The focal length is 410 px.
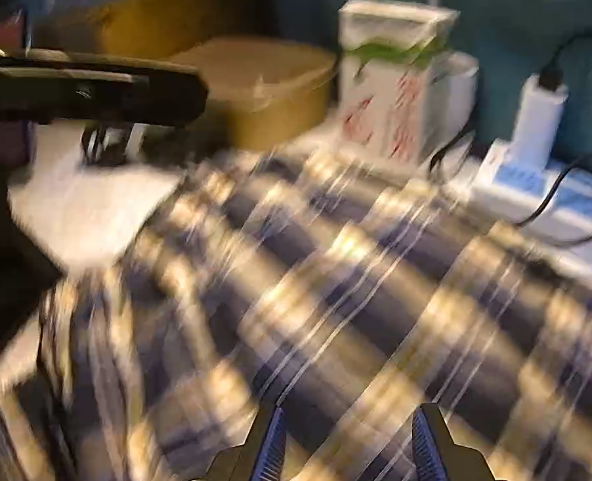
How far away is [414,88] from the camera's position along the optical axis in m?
0.226

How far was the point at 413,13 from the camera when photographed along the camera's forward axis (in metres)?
0.199

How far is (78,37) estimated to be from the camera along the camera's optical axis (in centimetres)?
29.5

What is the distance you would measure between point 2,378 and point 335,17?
354 mm

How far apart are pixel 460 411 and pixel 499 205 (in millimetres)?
136

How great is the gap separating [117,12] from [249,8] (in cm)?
15.8

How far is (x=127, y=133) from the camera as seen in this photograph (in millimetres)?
299

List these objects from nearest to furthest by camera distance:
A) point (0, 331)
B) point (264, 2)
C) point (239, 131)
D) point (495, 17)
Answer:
point (0, 331), point (495, 17), point (239, 131), point (264, 2)

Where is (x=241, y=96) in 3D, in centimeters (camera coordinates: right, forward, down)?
(-3.8, 26.5, -9.9)

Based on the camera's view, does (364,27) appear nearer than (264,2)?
Yes

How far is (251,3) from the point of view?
396 mm

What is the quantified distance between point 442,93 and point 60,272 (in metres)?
0.255

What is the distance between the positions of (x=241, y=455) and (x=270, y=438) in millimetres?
11

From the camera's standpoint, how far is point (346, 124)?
0.272m

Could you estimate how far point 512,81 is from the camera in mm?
233

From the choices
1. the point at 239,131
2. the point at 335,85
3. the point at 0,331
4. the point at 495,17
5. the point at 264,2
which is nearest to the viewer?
the point at 0,331

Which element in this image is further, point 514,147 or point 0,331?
point 514,147

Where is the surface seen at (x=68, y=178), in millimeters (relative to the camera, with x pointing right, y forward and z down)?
(-184, 291, -57)

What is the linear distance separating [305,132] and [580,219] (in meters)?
0.209

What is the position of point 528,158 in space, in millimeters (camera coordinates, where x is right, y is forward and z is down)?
(142, 222, -57)

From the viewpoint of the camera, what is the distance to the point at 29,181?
0.992 ft

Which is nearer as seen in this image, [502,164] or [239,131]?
[502,164]

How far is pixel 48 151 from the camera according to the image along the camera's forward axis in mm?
338
